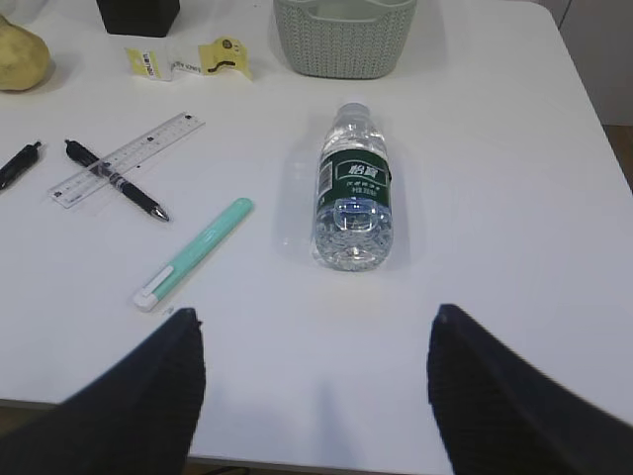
Query: Please find the distance between the bottle and the gripper's fingertips.
Result: Close to 25.2 cm.
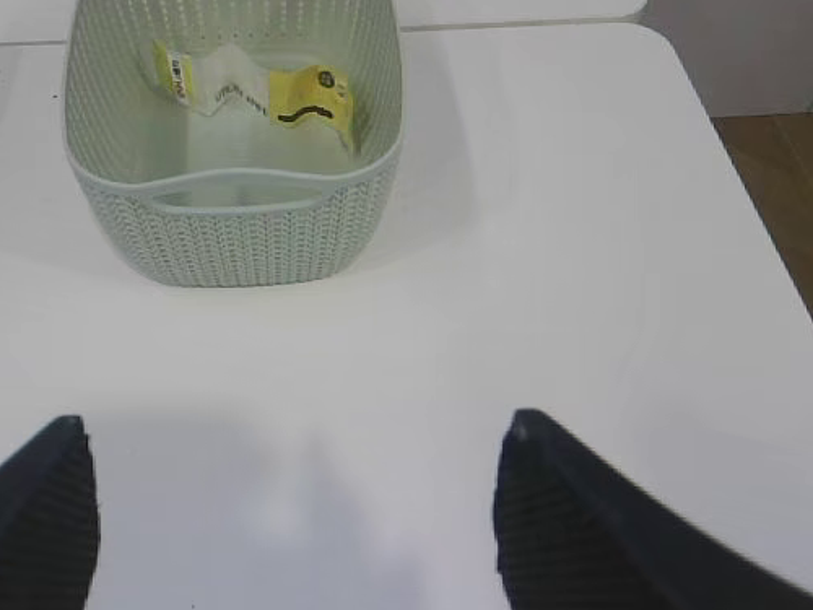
Query: Please find the distance between the basket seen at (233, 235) and the gripper's fingertips.
Result: Close to 23.9 cm.
